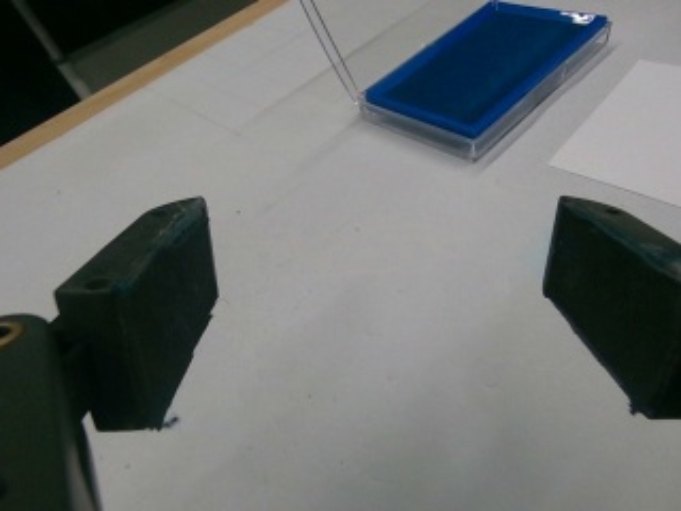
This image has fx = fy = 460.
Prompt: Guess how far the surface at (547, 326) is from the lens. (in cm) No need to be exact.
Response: 17

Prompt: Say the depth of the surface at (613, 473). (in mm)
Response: 135

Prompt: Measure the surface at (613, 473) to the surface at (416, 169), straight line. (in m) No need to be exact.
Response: 0.16

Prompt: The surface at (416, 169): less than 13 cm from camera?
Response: no

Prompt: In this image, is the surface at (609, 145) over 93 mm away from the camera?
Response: yes

